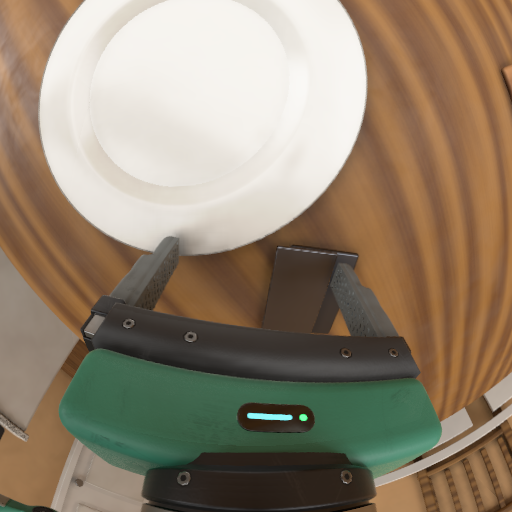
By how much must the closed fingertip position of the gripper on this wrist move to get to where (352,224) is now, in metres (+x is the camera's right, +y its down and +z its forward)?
(0.072, -0.029, 0.010)

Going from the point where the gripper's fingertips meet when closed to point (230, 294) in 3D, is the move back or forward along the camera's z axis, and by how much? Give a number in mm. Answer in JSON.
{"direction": "forward", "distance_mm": 42}

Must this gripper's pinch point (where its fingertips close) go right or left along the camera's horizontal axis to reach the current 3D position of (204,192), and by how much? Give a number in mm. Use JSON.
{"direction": "left", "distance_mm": 36}

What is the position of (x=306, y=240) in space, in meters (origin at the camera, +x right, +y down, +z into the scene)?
(0.039, -0.012, 0.182)

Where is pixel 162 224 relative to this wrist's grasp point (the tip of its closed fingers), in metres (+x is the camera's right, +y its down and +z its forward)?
(-0.067, -0.027, -0.005)

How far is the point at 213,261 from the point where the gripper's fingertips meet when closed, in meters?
0.045

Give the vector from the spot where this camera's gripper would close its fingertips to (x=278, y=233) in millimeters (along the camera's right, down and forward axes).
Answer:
(15, -21, 15)

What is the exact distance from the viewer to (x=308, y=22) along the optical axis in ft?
0.314

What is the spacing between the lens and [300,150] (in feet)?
0.448

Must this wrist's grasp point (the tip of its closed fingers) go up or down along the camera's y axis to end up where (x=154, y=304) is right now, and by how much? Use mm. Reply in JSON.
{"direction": "down", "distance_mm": 21}

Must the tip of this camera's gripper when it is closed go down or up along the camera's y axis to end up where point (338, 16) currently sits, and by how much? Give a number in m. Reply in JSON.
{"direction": "up", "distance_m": 0.153}

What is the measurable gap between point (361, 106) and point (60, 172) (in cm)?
21.9

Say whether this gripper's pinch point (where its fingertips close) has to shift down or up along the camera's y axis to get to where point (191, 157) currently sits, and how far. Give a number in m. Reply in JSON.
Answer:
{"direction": "up", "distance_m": 0.071}

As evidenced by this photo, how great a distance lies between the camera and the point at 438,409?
0.375 meters

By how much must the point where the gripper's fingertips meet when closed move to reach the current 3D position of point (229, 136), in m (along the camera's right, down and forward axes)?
(-0.019, -0.082, -0.022)

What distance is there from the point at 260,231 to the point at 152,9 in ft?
0.606

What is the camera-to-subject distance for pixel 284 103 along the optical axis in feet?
0.431

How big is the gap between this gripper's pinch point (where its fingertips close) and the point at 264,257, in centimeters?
2.5

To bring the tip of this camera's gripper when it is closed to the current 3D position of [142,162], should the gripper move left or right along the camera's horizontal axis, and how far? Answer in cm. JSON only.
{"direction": "left", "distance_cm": 8.2}

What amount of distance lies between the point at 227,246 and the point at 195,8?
6.85 inches
